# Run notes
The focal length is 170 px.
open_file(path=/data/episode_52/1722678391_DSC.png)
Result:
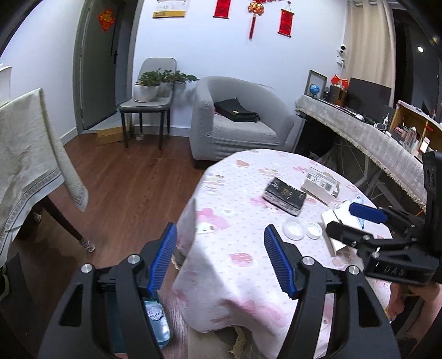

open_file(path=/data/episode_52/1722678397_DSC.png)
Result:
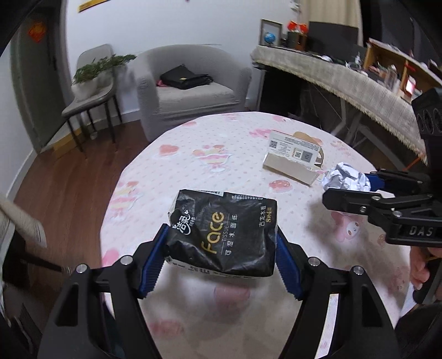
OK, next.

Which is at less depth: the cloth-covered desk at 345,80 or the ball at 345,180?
The ball.

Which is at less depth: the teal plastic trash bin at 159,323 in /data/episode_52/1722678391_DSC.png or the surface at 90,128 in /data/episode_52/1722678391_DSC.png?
The teal plastic trash bin at 159,323 in /data/episode_52/1722678391_DSC.png.

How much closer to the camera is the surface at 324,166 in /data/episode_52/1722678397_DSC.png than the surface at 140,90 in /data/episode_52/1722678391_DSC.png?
835 mm.

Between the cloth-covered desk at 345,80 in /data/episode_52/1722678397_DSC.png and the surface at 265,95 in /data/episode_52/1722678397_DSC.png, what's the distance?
Approximately 845 mm.

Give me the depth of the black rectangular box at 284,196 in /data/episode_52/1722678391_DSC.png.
Approximately 283 mm.

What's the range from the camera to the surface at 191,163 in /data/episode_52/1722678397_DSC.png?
Approximately 231 mm.

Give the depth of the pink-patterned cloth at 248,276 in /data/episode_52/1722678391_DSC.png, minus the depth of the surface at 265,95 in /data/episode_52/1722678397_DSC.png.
-1170 mm.

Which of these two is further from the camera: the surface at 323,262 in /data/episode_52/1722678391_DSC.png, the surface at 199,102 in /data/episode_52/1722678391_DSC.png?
The surface at 199,102 in /data/episode_52/1722678391_DSC.png.

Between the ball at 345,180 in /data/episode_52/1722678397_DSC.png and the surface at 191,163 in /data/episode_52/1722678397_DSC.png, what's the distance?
Approximately 187 mm.

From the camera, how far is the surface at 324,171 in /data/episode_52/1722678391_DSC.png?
Approximately 440 mm.

